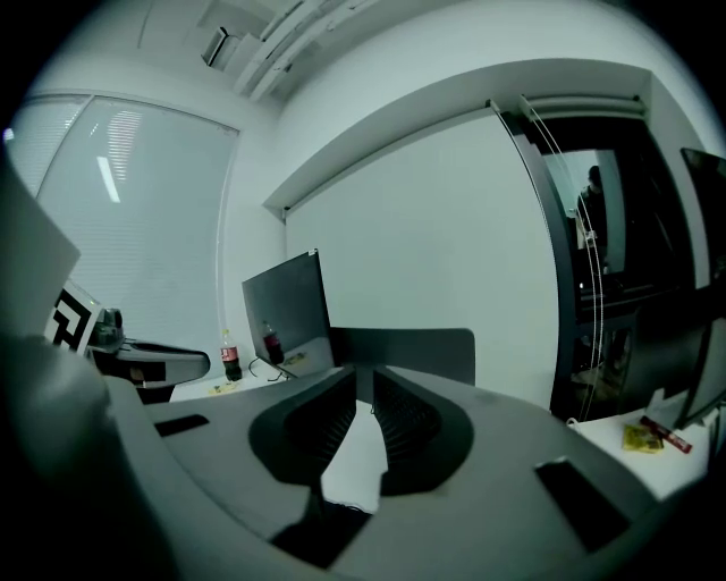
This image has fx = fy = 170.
Prompt: Estimate depth: the point at (214, 317). No need to be exact.
Response: 0.76 meters

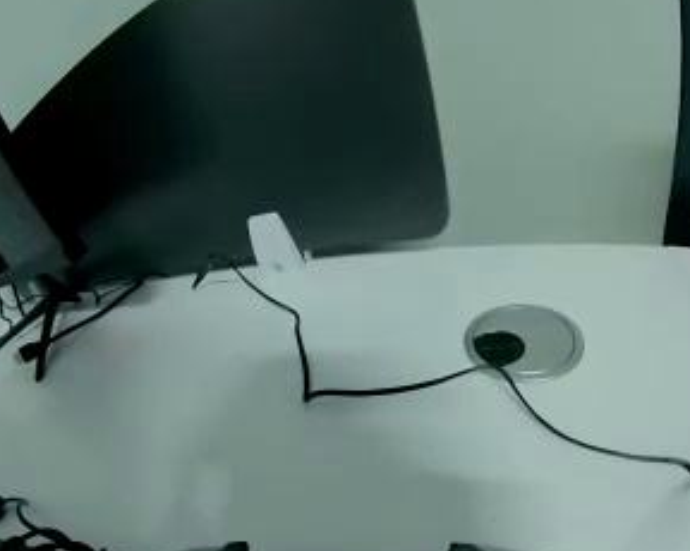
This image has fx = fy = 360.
Prompt: Estimate depth: the point at (482, 166). No need to be exact.
Response: 0.45 meters

